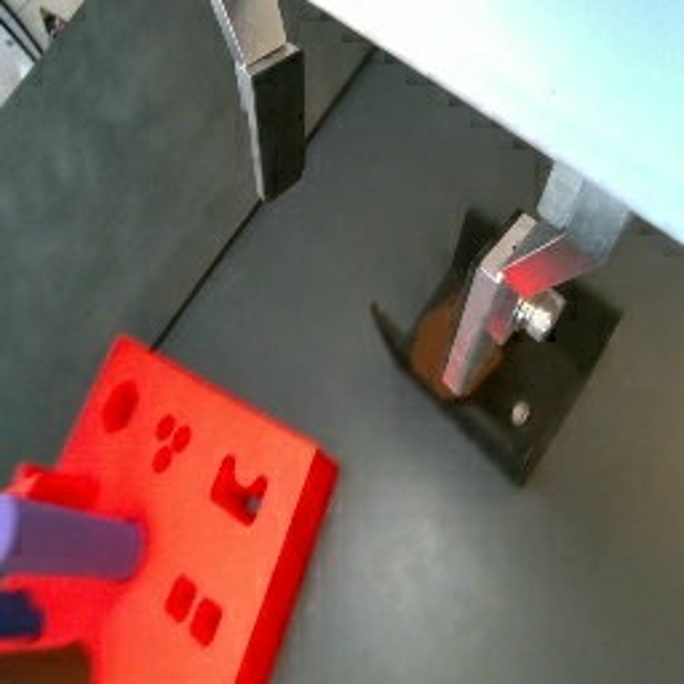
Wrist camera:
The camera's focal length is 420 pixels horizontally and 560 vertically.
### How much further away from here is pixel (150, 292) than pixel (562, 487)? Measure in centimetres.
15.3 centimetres

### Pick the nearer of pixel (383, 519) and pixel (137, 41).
pixel (383, 519)

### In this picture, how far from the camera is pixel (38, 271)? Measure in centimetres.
40.0 centimetres

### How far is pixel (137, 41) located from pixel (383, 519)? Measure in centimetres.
39.9 centimetres

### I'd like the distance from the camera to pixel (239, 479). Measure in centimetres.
30.7 centimetres

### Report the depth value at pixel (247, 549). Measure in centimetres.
28.9 centimetres

